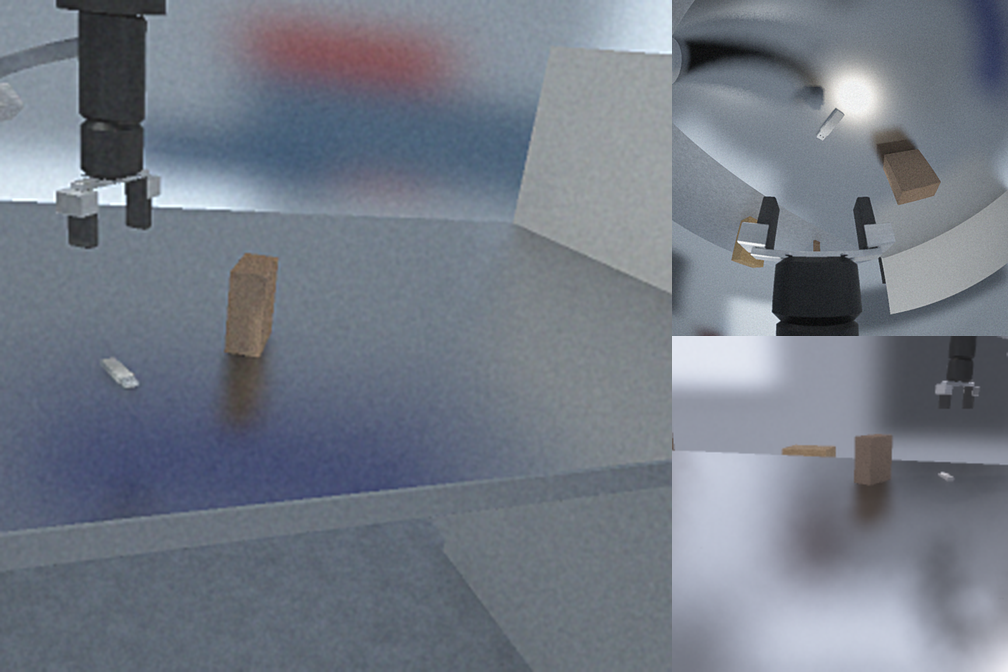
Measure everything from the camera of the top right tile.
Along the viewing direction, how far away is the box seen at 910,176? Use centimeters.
23.8 centimeters
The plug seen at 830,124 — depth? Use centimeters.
22.4 centimeters
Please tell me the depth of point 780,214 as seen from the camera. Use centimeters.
194.1 centimeters
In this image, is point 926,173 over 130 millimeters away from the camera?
yes
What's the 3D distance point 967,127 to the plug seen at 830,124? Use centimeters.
29.7 centimeters
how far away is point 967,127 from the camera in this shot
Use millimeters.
259 millimeters
